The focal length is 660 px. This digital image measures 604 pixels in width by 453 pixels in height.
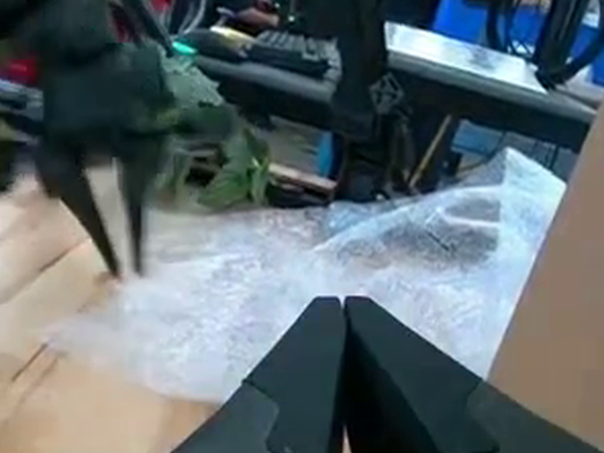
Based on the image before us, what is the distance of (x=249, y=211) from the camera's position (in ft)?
2.415

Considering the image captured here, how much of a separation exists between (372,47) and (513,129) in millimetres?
840

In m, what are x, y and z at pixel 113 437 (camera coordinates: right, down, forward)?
(-0.100, 0.112, 0.350)

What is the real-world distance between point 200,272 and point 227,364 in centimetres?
13.7

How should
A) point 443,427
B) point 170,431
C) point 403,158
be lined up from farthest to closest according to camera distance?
point 403,158
point 170,431
point 443,427

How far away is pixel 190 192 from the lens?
748mm

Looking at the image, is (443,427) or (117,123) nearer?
(443,427)

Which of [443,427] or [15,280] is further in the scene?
[15,280]

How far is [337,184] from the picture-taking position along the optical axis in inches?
30.12

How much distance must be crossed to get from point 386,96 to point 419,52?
32.80 inches

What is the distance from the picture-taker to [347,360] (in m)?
0.085

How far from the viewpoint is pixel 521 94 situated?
1385 millimetres

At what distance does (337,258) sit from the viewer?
63.6cm

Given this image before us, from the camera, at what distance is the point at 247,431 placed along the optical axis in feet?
0.205

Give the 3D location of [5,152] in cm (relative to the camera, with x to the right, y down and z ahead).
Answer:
(-18.4, -4.6, 40.5)

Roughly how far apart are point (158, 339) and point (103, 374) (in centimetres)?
5.3

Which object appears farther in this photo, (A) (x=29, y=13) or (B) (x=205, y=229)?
(B) (x=205, y=229)

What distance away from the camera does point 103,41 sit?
394mm

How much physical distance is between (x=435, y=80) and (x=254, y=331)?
1.049 meters

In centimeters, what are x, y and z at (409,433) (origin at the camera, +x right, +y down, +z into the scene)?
(1.1, 2.2, 7.1)

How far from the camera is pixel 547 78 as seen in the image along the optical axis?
1502 mm

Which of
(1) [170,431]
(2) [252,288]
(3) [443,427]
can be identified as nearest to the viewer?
(3) [443,427]

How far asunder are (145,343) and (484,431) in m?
0.403
